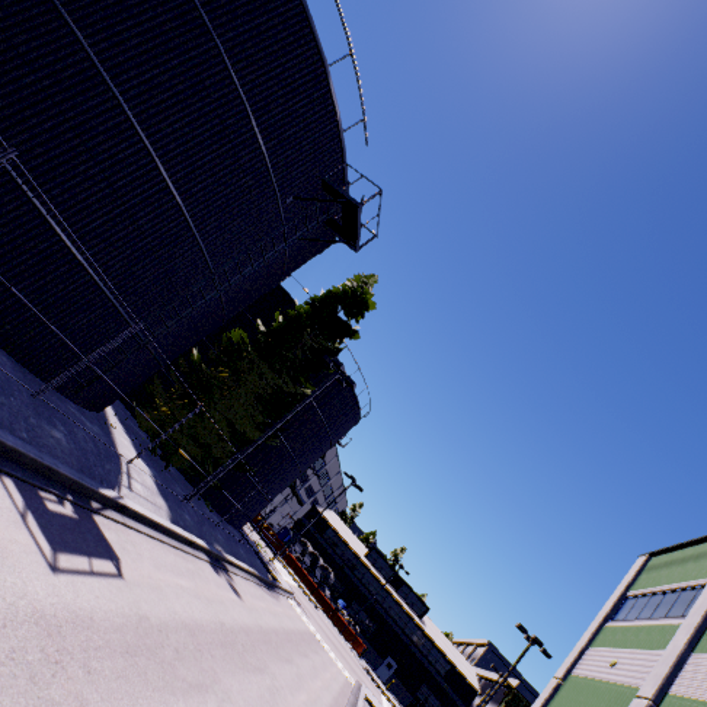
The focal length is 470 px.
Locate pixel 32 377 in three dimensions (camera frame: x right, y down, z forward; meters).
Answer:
(-8.97, 0.66, 12.58)

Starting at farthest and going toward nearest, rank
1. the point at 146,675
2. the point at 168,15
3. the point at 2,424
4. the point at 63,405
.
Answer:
the point at 63,405 → the point at 168,15 → the point at 2,424 → the point at 146,675

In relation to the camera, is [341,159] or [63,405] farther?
[341,159]

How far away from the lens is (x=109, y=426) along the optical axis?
17692 millimetres

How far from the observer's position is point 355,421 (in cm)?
3646

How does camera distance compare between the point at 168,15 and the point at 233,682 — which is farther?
the point at 168,15

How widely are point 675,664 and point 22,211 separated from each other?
2244 cm

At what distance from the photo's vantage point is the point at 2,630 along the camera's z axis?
15.2 ft

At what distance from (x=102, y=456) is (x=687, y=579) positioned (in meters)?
21.9

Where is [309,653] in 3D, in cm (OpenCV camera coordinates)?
(-217, 1418, 2211)

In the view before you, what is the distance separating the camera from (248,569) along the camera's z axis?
72.3 ft

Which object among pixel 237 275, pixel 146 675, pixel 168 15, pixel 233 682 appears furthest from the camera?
pixel 237 275

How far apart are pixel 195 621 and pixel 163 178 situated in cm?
1121

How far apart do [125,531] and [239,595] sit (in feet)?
27.0

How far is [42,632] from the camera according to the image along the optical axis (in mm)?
5225

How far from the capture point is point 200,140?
12.8 meters

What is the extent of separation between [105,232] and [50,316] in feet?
9.00

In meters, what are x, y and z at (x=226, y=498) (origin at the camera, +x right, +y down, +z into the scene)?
(-8.22, 9.24, 29.54)

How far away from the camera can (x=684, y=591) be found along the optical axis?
18.7m

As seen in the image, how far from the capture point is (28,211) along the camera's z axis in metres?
10.8

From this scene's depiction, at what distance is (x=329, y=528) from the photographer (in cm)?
6661

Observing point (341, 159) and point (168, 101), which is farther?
point (341, 159)

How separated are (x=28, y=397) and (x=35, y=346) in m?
2.16
